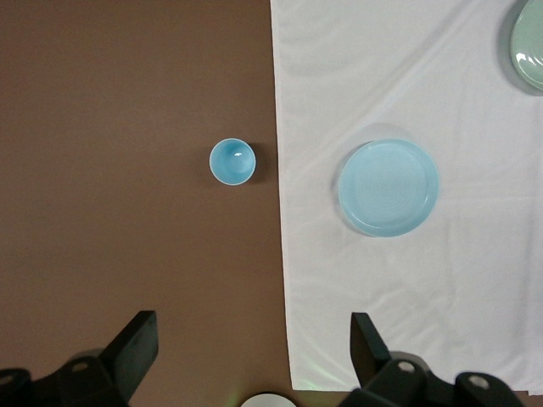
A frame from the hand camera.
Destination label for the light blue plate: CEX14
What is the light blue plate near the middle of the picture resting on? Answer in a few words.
A white cloth
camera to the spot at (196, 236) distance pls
approximately 65.7 cm
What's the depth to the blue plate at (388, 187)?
approximately 62.1 cm
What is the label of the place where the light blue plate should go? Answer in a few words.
CEX14
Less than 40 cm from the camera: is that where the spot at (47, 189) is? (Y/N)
N
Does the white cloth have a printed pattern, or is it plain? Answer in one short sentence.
The white cloth is plain, with only faint wrinkles.
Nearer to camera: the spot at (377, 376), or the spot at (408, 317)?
the spot at (377, 376)
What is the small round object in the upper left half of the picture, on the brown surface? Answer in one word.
Cup
